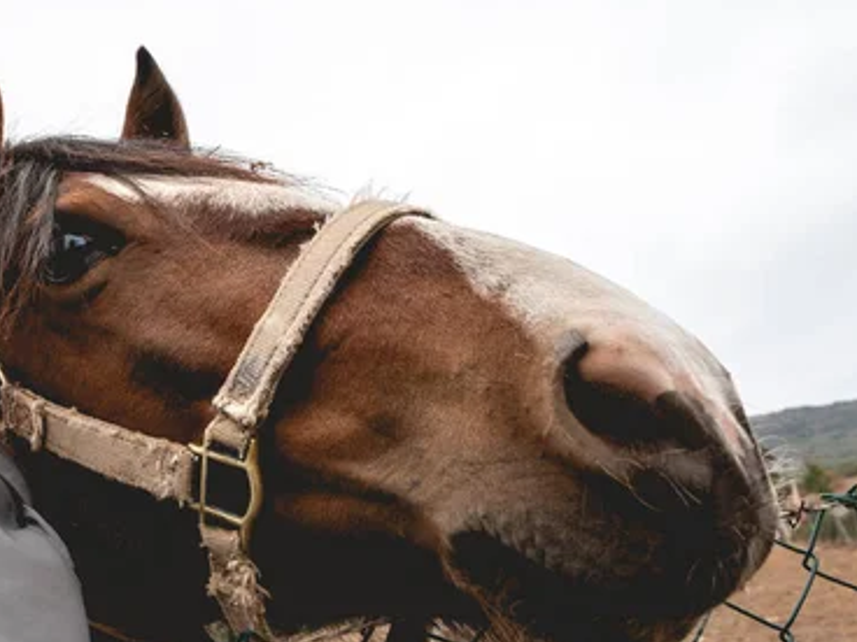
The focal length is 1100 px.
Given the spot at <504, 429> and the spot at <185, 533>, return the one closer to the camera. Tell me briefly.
Should be the spot at <504, 429>.
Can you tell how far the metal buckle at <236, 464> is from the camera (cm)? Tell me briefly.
It's 59.0 cm away.
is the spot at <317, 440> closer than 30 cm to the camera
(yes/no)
no
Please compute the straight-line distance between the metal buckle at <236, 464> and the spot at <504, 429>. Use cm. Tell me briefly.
That's roughly 14.5 cm.
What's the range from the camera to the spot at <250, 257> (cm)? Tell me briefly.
64.4 cm.
